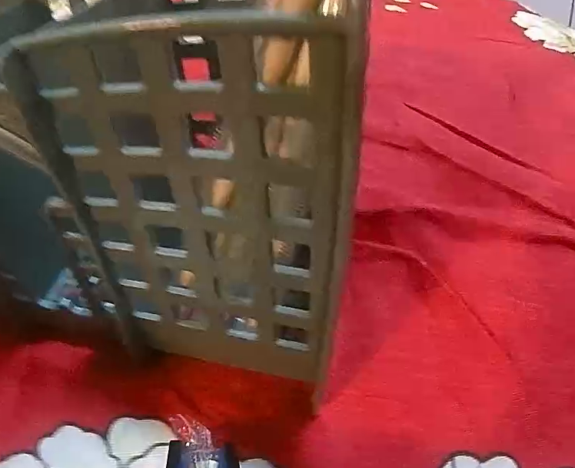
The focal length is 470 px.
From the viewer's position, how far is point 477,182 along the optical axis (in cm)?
19.1

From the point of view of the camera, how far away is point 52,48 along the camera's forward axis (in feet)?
0.239

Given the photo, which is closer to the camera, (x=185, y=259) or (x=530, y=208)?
(x=185, y=259)

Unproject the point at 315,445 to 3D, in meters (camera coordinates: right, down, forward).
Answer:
(0.009, 0.057, 0.121)

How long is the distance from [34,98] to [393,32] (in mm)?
321

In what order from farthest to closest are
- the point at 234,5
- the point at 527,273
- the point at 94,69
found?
the point at 527,273, the point at 234,5, the point at 94,69

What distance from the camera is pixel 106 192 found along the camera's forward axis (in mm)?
103

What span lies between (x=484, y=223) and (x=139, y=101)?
14.0cm

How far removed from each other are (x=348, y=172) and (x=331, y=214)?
0.035ft

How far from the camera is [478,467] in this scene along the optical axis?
4.48 inches

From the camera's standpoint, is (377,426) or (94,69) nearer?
(94,69)

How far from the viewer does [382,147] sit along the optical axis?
0.214 m

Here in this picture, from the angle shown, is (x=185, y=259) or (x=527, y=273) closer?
(x=185, y=259)

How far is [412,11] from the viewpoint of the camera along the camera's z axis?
0.387 meters

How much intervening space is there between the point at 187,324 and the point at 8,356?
0.233ft

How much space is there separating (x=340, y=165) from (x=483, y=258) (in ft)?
0.346

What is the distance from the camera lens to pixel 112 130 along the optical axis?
3.36 inches

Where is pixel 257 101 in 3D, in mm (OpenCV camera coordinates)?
(-4, -22, 76)

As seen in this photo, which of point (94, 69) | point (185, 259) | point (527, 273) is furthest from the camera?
point (527, 273)

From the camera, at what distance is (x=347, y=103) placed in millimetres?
72

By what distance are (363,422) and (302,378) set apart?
2.2 centimetres

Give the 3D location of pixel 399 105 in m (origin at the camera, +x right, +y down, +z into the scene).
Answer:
(0.062, -0.072, 0.247)

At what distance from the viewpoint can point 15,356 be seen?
0.459 ft
